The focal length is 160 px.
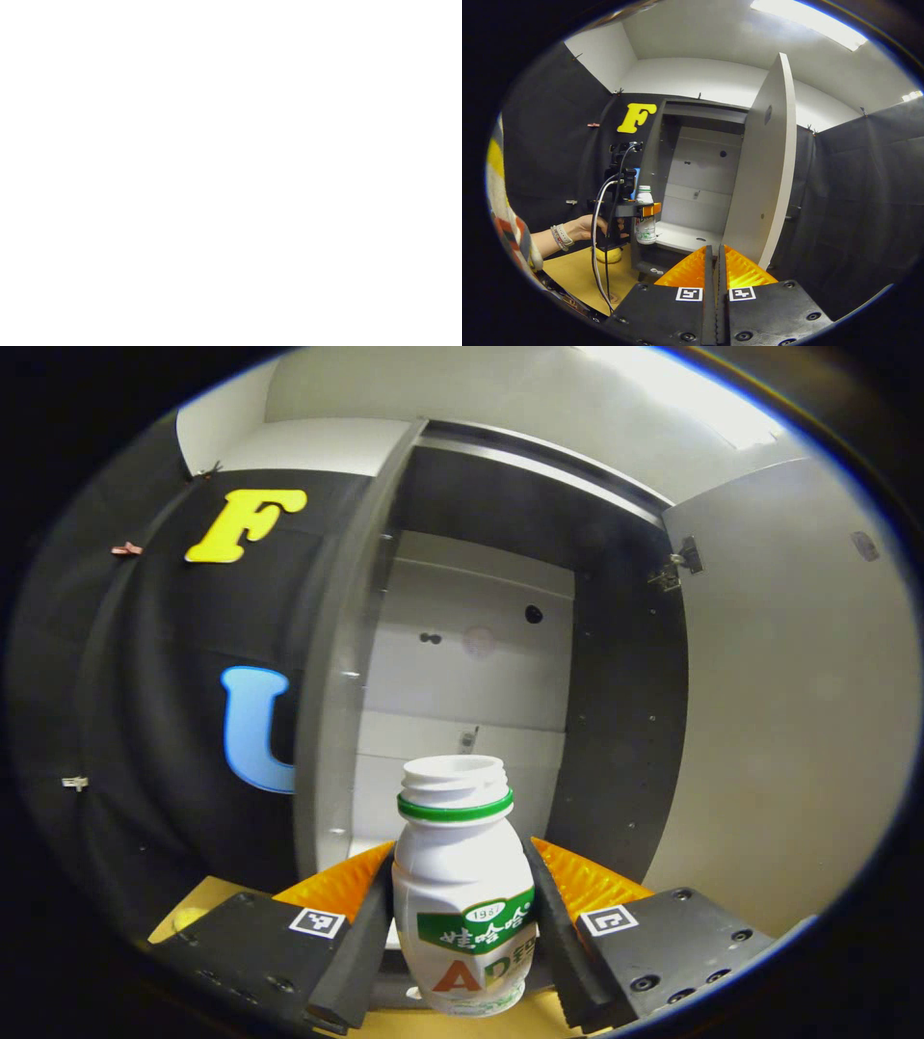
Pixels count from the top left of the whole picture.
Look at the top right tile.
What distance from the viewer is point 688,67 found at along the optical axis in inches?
58.18

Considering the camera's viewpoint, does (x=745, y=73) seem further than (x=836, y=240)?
Yes

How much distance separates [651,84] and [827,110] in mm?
2145

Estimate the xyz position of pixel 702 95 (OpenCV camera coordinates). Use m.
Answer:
(0.067, -0.866, 1.350)

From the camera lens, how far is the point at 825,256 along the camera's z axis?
586 mm

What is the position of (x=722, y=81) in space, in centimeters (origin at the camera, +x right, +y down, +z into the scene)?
(27.6, -112.2, 136.5)

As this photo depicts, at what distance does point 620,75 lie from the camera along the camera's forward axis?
1.537 meters

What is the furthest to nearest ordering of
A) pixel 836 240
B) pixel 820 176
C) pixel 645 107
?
pixel 645 107 > pixel 820 176 > pixel 836 240

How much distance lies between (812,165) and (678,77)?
1736mm

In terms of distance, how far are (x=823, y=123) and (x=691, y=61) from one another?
1822 mm

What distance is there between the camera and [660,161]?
738mm

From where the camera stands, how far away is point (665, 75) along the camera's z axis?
1498 millimetres

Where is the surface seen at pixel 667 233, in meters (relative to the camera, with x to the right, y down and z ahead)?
(-0.119, 0.298, 0.632)

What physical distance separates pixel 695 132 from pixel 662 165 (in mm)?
327

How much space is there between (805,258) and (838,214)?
45.1 centimetres

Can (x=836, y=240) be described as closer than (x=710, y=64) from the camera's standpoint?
Yes

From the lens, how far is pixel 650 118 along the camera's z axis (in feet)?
4.079

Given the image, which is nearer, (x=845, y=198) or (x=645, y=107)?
(x=845, y=198)

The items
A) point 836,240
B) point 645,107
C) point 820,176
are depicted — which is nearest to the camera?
point 836,240

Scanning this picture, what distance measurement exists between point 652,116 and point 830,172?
1.579m

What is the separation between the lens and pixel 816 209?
2.843 feet

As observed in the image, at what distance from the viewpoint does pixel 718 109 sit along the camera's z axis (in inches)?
25.91

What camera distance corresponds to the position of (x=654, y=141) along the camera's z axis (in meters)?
0.653
